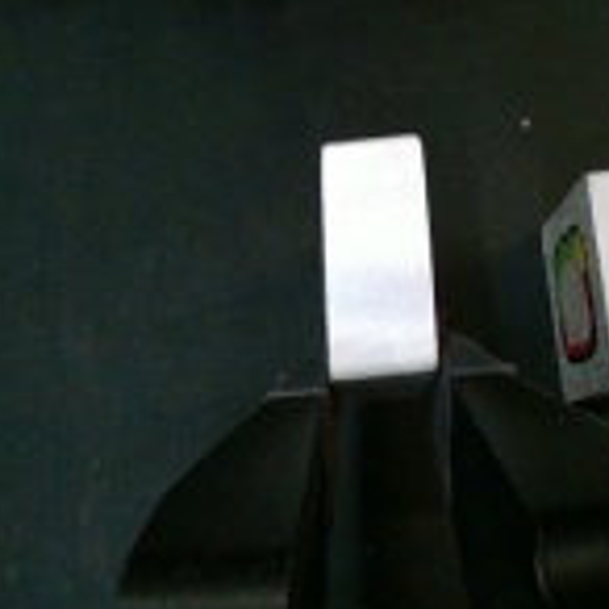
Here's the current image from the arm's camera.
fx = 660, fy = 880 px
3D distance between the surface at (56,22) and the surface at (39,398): 8 centimetres
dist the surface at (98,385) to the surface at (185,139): 6 centimetres
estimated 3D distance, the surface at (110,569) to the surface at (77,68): 11 centimetres
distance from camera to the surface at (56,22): 20 centimetres
